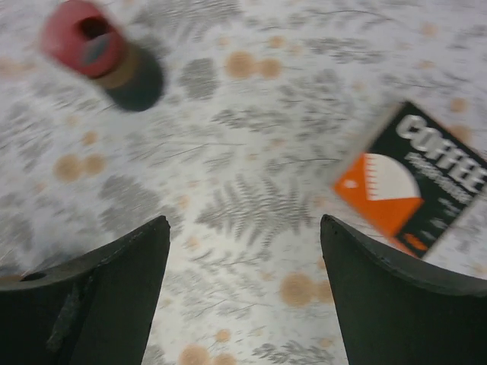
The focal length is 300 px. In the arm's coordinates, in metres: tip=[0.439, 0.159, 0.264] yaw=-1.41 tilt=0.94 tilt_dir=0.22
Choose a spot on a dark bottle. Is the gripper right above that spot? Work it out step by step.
Dark bottle: pixel (78, 37)
Spot straight below the gripper: (261, 213)
Error right in the picture ≈ -0.199 m
Error up in the picture ≈ 0.198 m
Picture right, in the arm's axes = (cos(yaw), sin(yaw)) = (cos(-1.41), sin(-1.41)) = (0.160, -0.987)
Picture up, in the arm's axes = (-sin(yaw), cos(yaw)) = (0.987, 0.160)
Move = error right × picture right + error up × picture up = -0.199 × (0.160, -0.987) + 0.198 × (0.987, 0.160) = (0.164, 0.228) m
New position = tip + move = (0.439, 0.159) + (0.164, 0.228) = (0.603, 0.387) m
Length of the move = √(0.164² + 0.228²) = 0.281 m
Lined up (within 0.02 m)? 0.281 ≥ 0.02, so no
